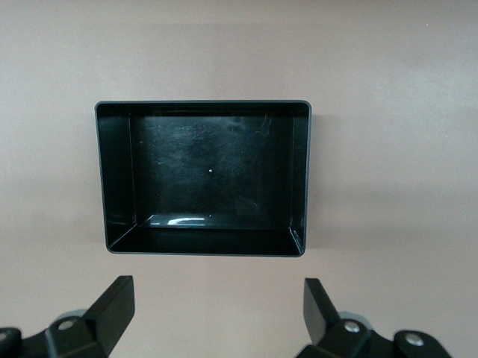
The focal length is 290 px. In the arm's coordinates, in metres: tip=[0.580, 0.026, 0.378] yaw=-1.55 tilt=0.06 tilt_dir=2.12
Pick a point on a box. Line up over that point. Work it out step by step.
Box: at (205, 177)
Spot straight below the gripper: (244, 181)
Error right in the picture: about -0.073 m
Error up in the picture: about 0.011 m
Picture right, in the arm's axes = (cos(yaw), sin(yaw)) = (cos(-1.55), sin(-1.55)) = (0.021, -1.000)
Picture up, in the arm's axes = (-sin(yaw), cos(yaw)) = (1.000, 0.021)
Move = error right * picture right + error up * picture up = -0.073 * (0.021, -1.000) + 0.011 * (1.000, 0.021) = (0.009, 0.073) m
New position = tip + move = (0.580, 0.026) + (0.009, 0.073) = (0.589, 0.099) m
Length of the move = sqrt(0.009^2 + 0.073^2) = 0.074 m
Lined up before moving (within 0.02 m)? 0.074 >= 0.02, so no
